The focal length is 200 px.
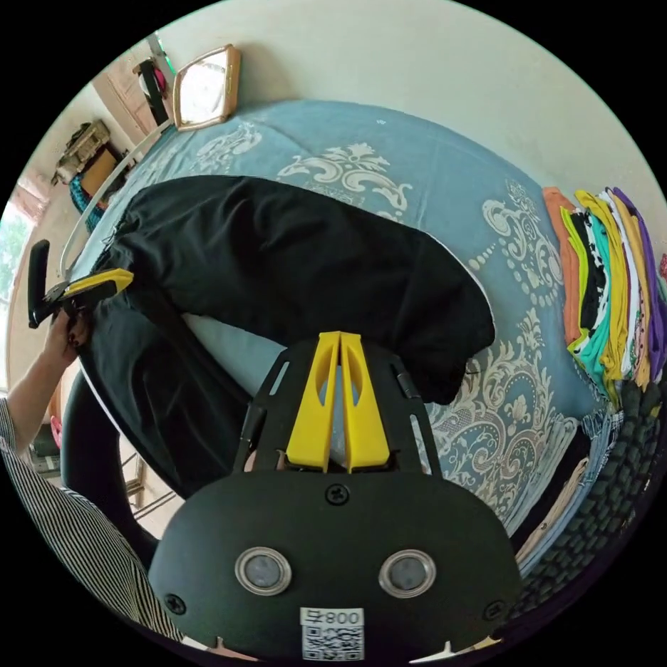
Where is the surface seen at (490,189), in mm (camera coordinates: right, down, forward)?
(293, -276, 247)

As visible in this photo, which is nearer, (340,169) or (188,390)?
(188,390)

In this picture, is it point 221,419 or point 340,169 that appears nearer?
point 221,419

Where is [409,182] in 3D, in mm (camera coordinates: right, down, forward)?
(119, -243, 253)

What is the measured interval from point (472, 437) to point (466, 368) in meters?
0.086

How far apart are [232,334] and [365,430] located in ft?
0.688

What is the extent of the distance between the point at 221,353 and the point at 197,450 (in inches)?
4.86

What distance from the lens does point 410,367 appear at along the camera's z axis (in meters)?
0.200

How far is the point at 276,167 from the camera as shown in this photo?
0.277 meters

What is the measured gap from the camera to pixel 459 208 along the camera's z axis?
24.1 centimetres

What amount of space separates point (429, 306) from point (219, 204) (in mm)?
345

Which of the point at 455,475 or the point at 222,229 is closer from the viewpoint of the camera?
the point at 455,475

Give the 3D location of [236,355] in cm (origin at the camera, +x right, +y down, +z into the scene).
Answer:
(-11.4, 2.6, 21.9)

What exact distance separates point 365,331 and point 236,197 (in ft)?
0.945

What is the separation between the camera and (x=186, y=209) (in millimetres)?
263

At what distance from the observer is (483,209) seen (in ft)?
0.785

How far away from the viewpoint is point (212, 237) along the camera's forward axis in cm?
24.4

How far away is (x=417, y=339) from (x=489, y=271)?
160mm

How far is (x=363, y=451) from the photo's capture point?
0.196ft

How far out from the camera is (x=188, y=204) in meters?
0.265

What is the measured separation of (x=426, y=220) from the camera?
0.240 metres
